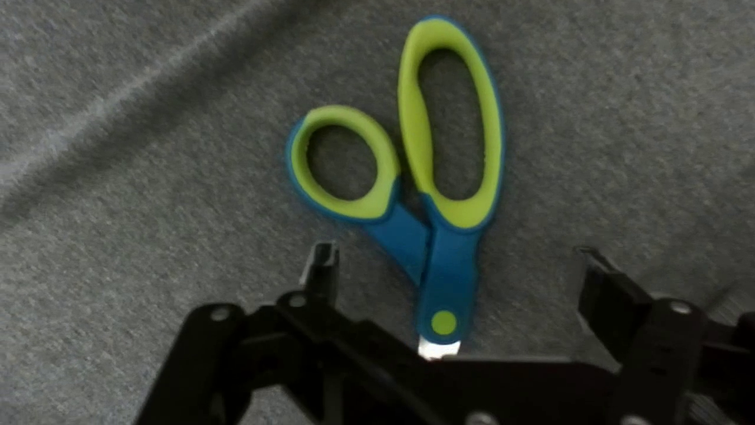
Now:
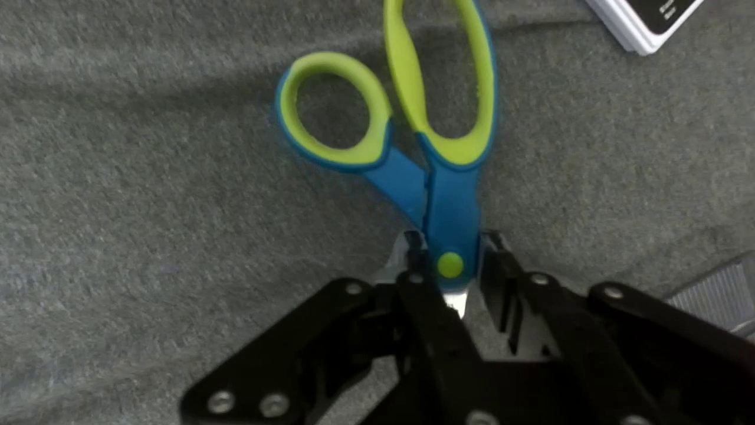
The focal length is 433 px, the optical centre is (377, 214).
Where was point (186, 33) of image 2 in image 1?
[119, 32]
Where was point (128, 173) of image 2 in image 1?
[111, 201]
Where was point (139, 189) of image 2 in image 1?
[127, 214]
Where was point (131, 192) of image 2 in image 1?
[120, 220]
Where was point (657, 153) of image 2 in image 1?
out of view
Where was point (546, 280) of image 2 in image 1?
on the gripper
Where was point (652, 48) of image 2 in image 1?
out of view
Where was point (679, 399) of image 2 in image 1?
on the gripper
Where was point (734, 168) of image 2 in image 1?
out of view
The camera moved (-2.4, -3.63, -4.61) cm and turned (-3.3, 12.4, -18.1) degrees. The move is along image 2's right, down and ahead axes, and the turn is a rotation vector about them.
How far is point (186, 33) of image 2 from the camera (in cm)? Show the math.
In image 1: (119, 32)
Lens distortion: small
Without the rotation = (119, 32) rotated by (3.3, -12.4, 18.1) degrees = (54, -133)
Disparity in y = -133 − 33 = -166 px
Pixels from centre = -133 − 214 = -347 px
Depth = (focal length × move down − pixels from centre × move ahead) ÷ disparity = (433 × (-3.63) − (-347) × (-4.61)) ÷ (-166) = (-1571.79 − 1599.67) ÷ (-166) = -3171.46 ÷ (-166) = 19.1 cm
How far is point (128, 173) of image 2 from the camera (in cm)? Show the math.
In image 1: (111, 201)
Lens distortion: small
Without the rotation = (111, 201) rotated by (3.3, -12.4, 18.1) degrees = (-16, 57)
Disparity in x = -16 − 128 = -144 px
Pixels from centre = -16 − 377 = -393 px
Depth = (focal length × move right − pixels from centre × move ahead) ÷ disparity = (433 × (-2.4) − (-393) × (-4.61)) ÷ (-144) = (-1039.2 − 1811.73) ÷ (-144) = -2850.93 ÷ (-144) = 19.8 cm
